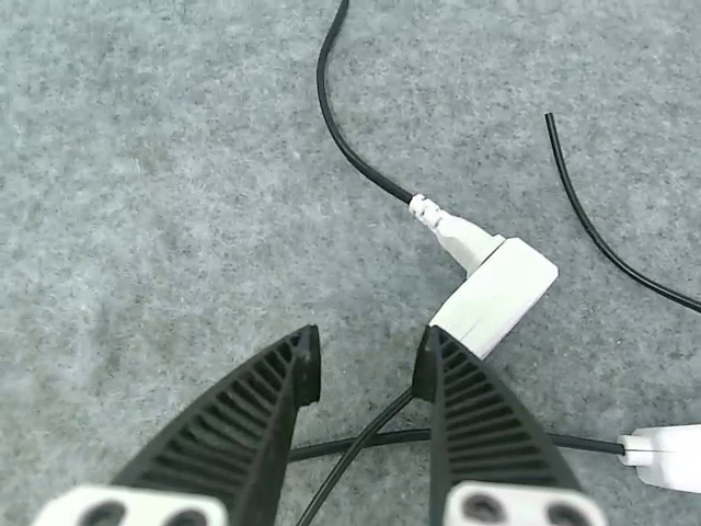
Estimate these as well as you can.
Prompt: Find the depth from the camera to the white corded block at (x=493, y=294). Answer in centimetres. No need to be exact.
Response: I'd say 16cm.

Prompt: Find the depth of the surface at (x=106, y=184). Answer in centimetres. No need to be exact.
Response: I'd say 20cm.

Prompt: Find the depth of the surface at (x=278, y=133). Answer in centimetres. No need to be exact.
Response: I'd say 21cm.

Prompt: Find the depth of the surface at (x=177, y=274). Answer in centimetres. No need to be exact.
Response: I'd say 19cm.

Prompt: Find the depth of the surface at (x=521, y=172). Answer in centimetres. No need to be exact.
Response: I'd say 21cm.

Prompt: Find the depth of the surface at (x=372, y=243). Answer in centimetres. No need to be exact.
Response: I'd say 19cm.

